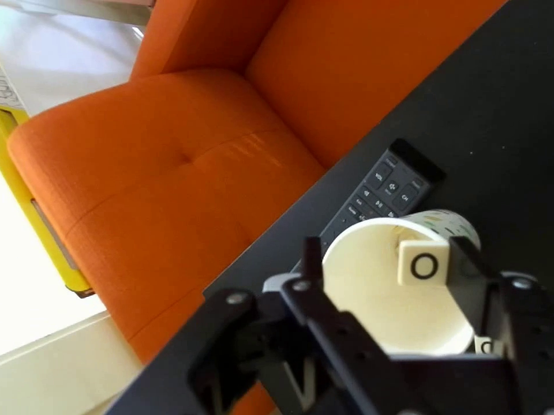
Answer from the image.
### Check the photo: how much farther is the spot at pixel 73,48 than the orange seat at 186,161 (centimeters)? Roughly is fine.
About 25 cm further away.

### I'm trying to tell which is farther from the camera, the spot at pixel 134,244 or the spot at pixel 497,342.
The spot at pixel 134,244, I'd say.

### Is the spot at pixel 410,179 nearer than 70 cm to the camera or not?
yes

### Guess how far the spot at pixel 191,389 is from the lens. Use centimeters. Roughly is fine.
Maybe 9 cm.

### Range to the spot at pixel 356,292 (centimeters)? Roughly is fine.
It's 26 cm away.

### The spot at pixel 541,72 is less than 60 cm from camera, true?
yes

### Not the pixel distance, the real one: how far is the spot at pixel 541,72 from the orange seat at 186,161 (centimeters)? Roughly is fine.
About 57 cm.

